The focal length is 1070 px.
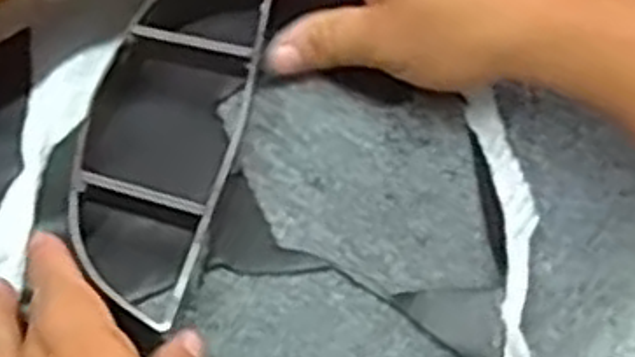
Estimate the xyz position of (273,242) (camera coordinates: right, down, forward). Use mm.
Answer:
(-18, 26, 437)

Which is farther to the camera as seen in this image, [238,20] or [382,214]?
[238,20]

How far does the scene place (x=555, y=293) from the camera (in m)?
0.436

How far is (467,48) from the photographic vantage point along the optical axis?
1.438ft

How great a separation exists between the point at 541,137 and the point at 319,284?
12.3 centimetres

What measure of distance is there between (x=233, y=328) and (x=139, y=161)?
3.39 inches

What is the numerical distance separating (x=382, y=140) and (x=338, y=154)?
0.067 feet

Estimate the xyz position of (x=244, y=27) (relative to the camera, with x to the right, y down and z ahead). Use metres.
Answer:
(-0.034, -0.069, 0.495)

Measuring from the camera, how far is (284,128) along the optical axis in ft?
1.535

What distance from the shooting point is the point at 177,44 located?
44.7 cm

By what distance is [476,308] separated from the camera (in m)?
0.425

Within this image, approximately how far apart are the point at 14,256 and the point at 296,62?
14.6 centimetres

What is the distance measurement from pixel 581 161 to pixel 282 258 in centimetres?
13.8

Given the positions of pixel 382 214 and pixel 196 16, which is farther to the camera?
pixel 196 16

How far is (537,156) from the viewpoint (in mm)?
471

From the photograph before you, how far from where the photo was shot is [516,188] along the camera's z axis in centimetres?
44.9

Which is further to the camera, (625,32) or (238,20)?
(238,20)

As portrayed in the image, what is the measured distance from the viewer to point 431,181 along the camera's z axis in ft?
1.506

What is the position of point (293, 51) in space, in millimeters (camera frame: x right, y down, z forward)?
(-11, -54, 466)

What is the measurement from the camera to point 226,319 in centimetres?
41.7
